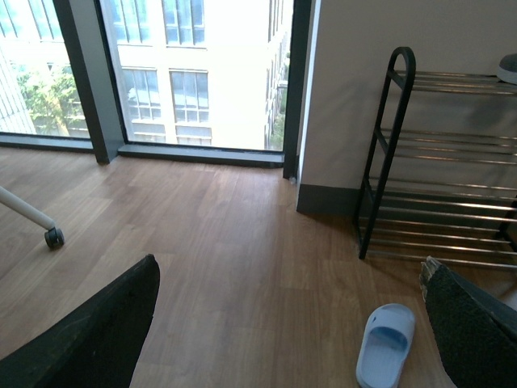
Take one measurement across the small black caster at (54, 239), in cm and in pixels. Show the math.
Physical span ~ 5.4 cm
Opposite edges: (52, 228), (56, 247)
Span in pixels = sqrt((56 - 52)**2 + (247 - 228)**2) = 19 px
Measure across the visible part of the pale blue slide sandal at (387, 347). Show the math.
Physical span ~ 8.3 cm
Opposite edges: (363, 341), (408, 352)
Span in pixels = sqrt((408 - 363)**2 + (352 - 341)**2) = 46 px
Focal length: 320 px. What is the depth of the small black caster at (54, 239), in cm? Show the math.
Depth = focal length * physical span / span in pixels = 320 * 5.4 / 19 = 90.9 cm
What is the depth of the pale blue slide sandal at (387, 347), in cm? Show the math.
Depth = focal length * physical span / span in pixels = 320 * 8.3 / 46 = 57.7 cm
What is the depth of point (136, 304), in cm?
8.3
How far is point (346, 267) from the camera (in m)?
0.803
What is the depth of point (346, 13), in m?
0.736
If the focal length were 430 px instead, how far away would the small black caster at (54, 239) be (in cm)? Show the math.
Depth = focal length * physical span / span in pixels = 430 * 5.4 / 19 = 122.2 cm
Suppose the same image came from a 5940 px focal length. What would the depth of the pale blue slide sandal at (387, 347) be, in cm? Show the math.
Depth = focal length * physical span / span in pixels = 5940 * 8.3 / 46 = 1071.8 cm
